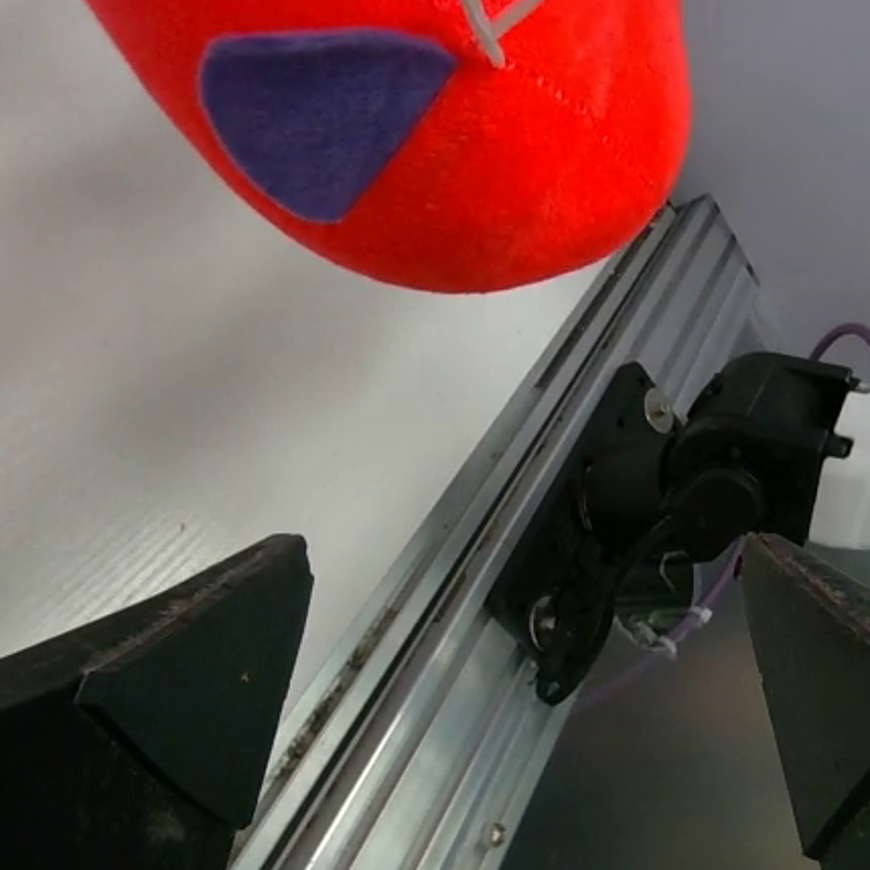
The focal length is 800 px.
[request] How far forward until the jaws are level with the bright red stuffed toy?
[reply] 2.5 centimeters
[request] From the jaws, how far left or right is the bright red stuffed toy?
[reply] left 0.7 centimeters
